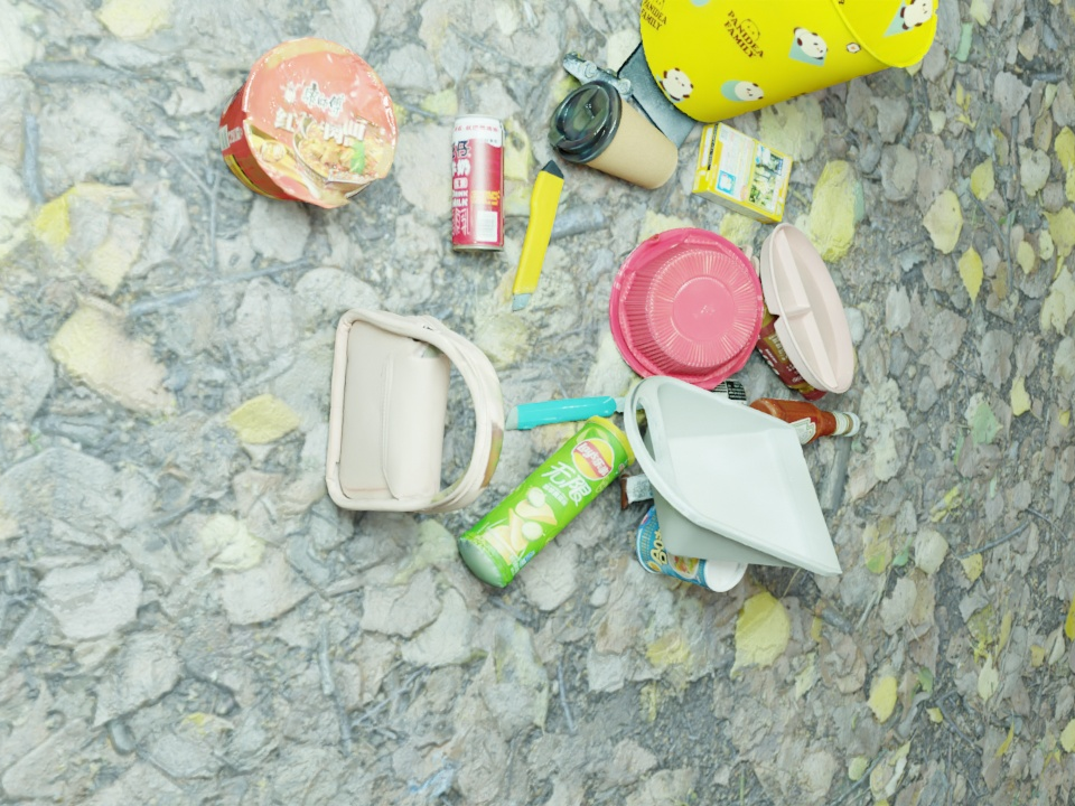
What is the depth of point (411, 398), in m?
0.88
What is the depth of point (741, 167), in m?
1.27
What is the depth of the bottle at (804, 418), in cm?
137.8
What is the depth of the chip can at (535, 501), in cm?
111.3
